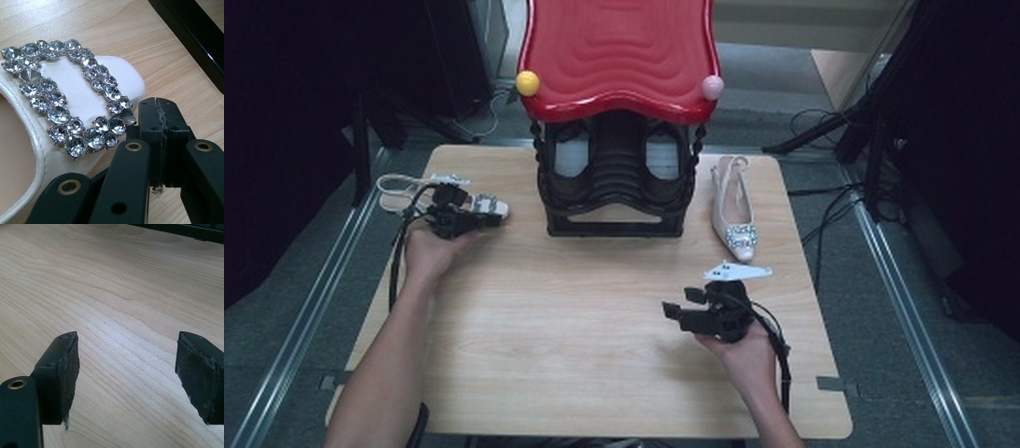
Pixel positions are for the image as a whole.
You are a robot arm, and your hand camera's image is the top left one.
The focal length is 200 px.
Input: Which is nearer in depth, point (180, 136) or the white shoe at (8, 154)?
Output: point (180, 136)
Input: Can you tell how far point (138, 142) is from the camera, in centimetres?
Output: 8 cm
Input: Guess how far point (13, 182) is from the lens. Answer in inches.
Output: 4 in
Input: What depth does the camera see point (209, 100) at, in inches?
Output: 6 in
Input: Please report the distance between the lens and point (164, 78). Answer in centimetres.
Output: 16 cm
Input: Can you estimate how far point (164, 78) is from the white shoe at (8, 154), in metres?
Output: 0.12 m
